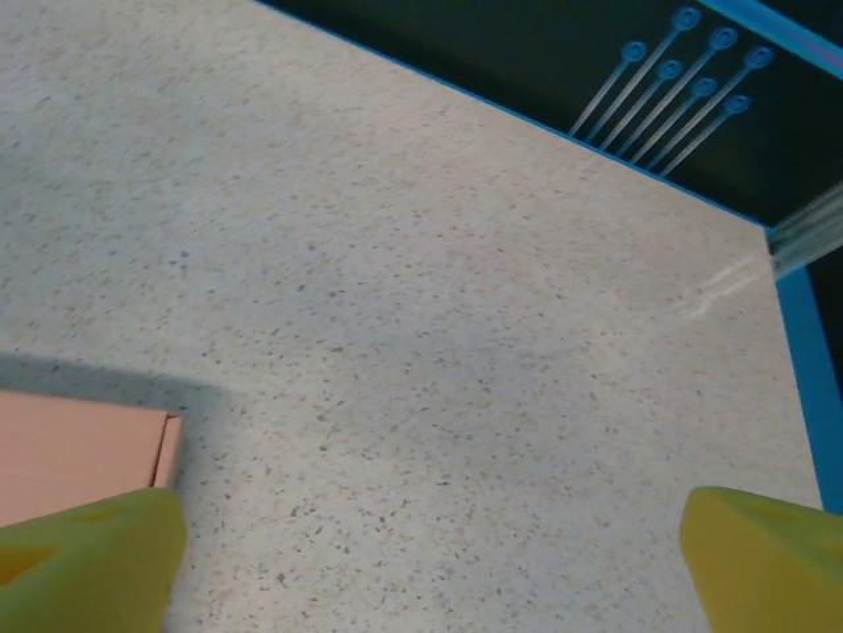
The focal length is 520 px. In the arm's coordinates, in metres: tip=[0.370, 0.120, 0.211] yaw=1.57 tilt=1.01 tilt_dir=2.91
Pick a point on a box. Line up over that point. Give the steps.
Box: at (79, 455)
Spot straight below the gripper: (295, 575)
Offset right in the image ≈ -0.099 m
Offset up in the image ≈ 0.042 m
Image right, in the arm's axes = (cos(yaw), sin(yaw)) = (cos(1.57), sin(1.57)) = (0.001, 1.000)
Image up, in the arm's axes = (-sin(yaw), cos(yaw)) = (-1.000, 0.001)
Move = offset right × image right + offset up × image up = -0.099 × (0.001, 1.000) + 0.042 × (-1.000, 0.001) = (-0.042, -0.099) m
Target = tip + move = (0.370, 0.120) + (-0.042, -0.099) = (0.328, 0.021) m
Length of the move = √((-0.042)² + (-0.099)²) = 0.108 m
Lined up before the move (within 0.02 m)? 0.108 ≥ 0.02, so no
